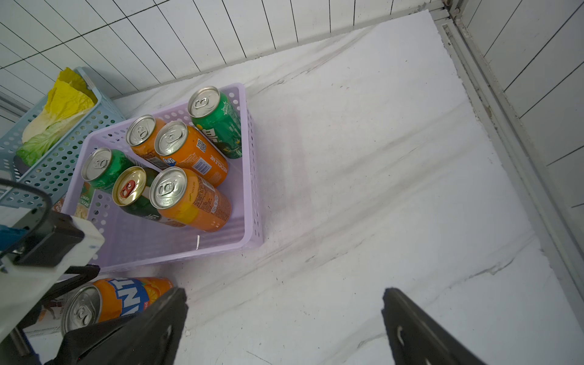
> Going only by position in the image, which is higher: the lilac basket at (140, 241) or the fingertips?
The lilac basket at (140, 241) is higher in the image.
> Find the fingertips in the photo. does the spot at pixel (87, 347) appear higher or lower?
The spot at pixel (87, 347) is lower in the photo.
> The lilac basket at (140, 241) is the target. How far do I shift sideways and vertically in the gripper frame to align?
To center the lilac basket at (140, 241) on the tool axis, the gripper moves 0.27m to the left and 0.17m down.
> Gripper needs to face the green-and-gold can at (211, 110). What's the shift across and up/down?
The offset is 0.11m to the left and 0.04m up.
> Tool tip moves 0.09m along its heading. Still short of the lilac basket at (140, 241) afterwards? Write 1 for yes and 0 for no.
1
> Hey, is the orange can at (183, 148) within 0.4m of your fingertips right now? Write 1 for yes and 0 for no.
1
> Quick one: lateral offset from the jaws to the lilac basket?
About 0.27m to the left.
